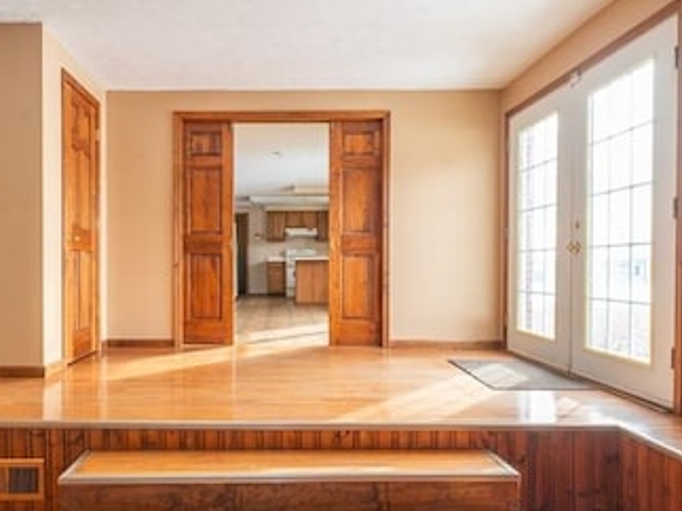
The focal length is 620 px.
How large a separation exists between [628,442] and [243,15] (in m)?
3.15

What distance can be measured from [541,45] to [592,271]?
5.49ft

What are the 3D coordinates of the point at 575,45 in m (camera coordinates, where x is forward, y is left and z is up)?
(4.37, -1.55, 1.40)

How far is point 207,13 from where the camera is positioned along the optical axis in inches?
148

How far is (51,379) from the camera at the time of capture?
3.87 m

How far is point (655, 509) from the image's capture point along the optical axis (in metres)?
2.77

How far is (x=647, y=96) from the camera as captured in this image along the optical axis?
140 inches

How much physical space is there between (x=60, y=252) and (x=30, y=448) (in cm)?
174

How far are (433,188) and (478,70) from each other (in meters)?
1.08

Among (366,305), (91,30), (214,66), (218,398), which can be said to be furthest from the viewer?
(366,305)

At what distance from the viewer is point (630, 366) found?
12.1ft

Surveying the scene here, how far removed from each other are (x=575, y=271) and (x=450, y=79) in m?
2.03

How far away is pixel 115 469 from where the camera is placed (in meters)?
2.57

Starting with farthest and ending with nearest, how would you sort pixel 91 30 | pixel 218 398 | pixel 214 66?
pixel 214 66 → pixel 91 30 → pixel 218 398

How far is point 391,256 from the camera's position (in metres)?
5.68

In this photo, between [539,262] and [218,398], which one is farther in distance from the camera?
[539,262]

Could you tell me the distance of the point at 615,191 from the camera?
12.7 feet

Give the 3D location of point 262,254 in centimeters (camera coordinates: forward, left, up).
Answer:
(1443, 189, 2)

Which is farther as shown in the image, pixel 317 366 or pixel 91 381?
pixel 317 366

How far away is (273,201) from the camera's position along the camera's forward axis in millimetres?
14028

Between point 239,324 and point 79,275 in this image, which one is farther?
point 239,324

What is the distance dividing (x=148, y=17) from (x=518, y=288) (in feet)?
11.9

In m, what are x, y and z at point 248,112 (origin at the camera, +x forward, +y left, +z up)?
(5.53, 0.85, 1.28)
